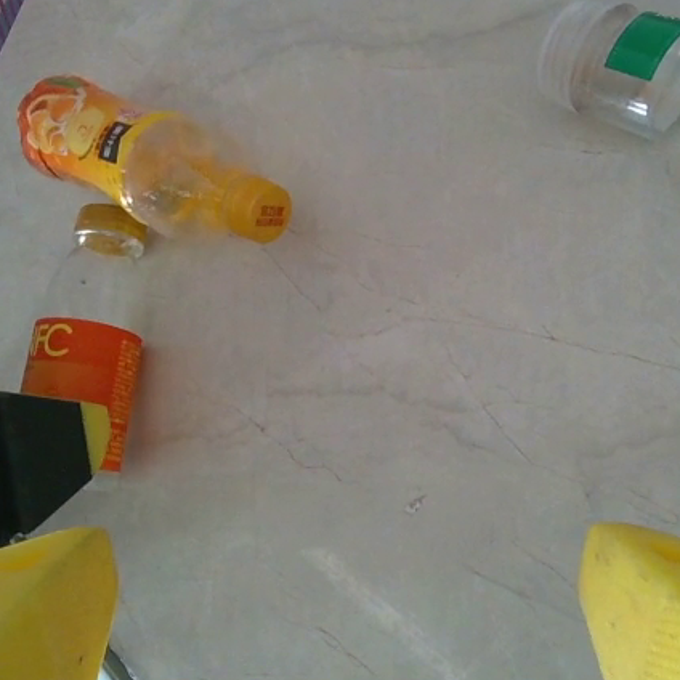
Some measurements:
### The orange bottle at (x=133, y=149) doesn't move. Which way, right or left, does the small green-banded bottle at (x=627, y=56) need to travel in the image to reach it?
Left.

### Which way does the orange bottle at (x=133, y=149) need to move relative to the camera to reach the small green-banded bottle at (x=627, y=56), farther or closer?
Closer.

